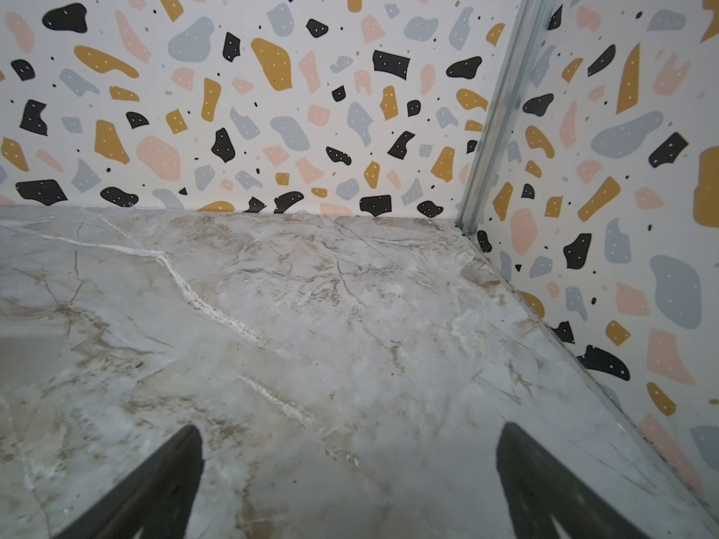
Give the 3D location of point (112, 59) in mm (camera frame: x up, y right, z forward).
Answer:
(244, -307, 362)

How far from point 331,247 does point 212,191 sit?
0.723 feet

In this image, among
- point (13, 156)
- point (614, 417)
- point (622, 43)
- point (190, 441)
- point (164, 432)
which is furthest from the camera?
point (13, 156)

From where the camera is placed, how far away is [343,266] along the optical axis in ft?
1.210

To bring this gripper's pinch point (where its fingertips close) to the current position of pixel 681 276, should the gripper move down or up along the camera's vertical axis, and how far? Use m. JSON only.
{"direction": "up", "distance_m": 0.044}

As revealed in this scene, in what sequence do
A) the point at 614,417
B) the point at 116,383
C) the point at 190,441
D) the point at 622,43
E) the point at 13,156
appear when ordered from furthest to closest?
the point at 13,156, the point at 622,43, the point at 614,417, the point at 116,383, the point at 190,441

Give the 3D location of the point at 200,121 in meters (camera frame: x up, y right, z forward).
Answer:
(0.193, -0.223, 0.413)

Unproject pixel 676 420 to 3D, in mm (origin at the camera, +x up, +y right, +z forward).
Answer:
(-123, 276, 272)

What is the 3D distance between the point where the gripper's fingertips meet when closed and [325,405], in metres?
0.139

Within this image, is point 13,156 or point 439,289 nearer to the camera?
point 439,289

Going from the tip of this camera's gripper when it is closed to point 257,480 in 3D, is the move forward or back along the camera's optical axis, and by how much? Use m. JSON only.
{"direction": "forward", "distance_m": 0.086}

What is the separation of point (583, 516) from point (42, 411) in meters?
0.289

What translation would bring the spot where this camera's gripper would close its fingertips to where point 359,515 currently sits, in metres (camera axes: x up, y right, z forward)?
(-0.083, 0.003, 0.079)

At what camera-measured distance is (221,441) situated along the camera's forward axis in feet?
0.638

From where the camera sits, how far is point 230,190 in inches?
18.42

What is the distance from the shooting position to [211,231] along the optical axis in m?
0.395

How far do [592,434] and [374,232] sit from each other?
31.0 centimetres

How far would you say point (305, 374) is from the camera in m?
0.242

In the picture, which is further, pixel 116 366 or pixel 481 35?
pixel 481 35

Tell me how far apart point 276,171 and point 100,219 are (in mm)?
238

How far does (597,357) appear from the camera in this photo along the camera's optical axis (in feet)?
1.117

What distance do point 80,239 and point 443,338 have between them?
0.424 meters

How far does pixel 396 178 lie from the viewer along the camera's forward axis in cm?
50.2

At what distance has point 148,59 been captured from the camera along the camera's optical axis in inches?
14.53

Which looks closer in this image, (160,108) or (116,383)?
(116,383)

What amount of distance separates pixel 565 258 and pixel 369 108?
0.322m

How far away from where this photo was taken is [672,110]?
10.85 inches
